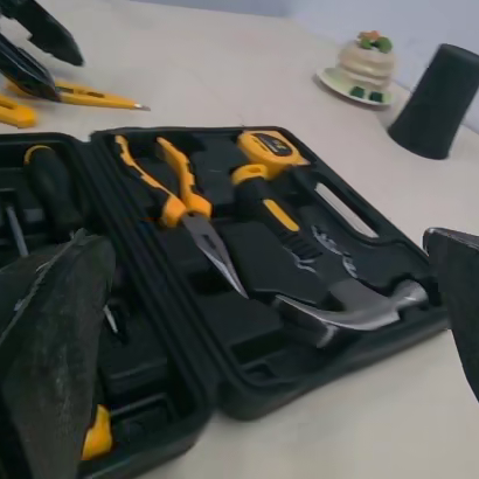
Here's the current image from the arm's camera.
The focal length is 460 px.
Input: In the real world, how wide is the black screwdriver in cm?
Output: 2.1
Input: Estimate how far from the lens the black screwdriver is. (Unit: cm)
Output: 28.9
